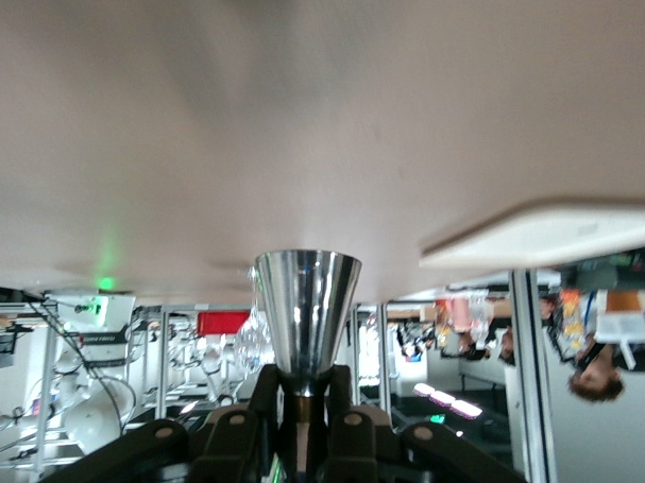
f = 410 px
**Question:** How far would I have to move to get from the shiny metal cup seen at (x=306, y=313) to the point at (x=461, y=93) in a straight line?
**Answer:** 12.7 cm

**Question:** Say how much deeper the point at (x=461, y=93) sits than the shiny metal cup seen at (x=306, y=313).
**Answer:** 5.2 cm

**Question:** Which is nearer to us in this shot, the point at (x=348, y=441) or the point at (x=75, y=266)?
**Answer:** the point at (x=348, y=441)

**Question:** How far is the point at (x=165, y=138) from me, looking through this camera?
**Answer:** 23.1 cm

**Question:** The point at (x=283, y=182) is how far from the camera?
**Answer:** 30.5 cm

